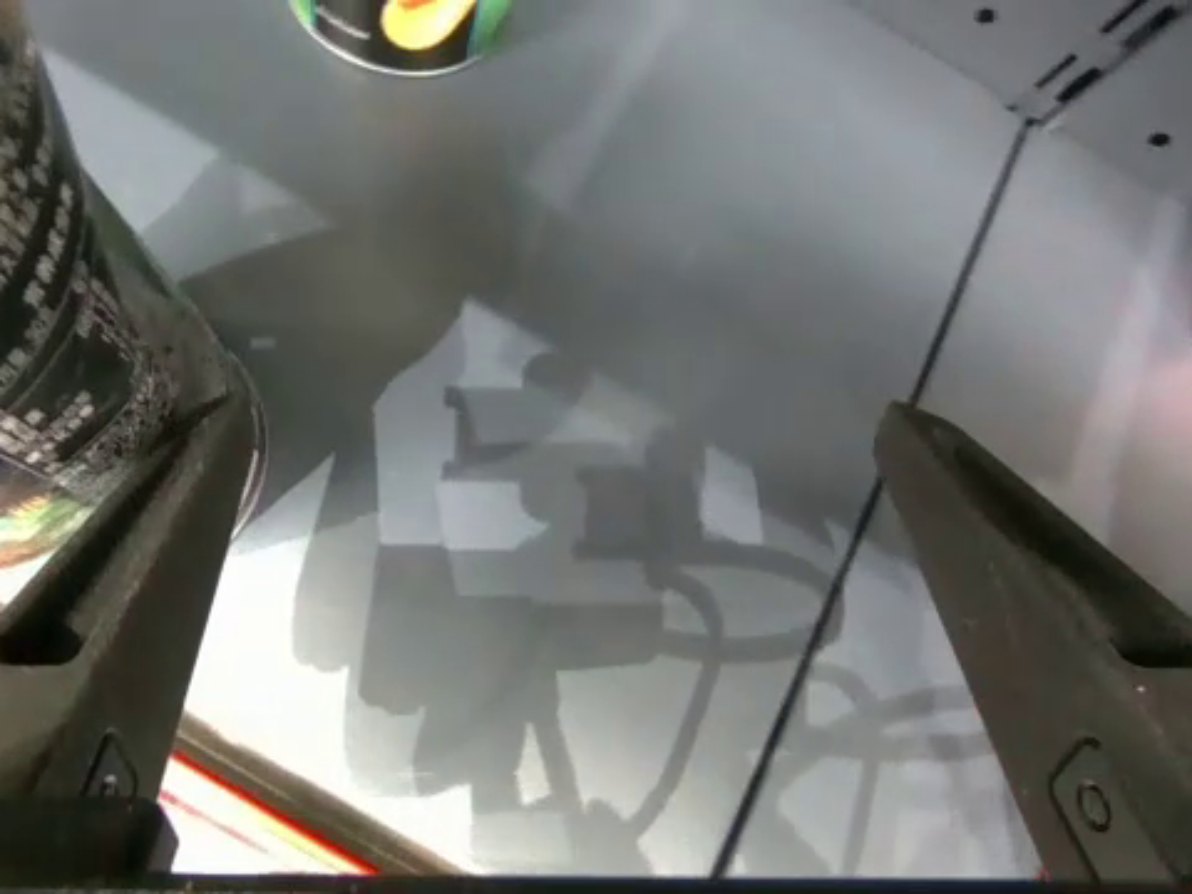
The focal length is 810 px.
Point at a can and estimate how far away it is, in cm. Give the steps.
Location: (453, 38)
Edge pixels: (314, 37), (492, 37)
Size in the image = 492 − 314 = 178 px
True size ≈ 5.4 cm
Depth = focal length × true size ÷ size in the image = 810 × 5.4 ÷ 178 = 24.6 cm
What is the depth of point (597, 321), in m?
0.250
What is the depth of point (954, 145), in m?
0.289
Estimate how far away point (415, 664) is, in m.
0.210
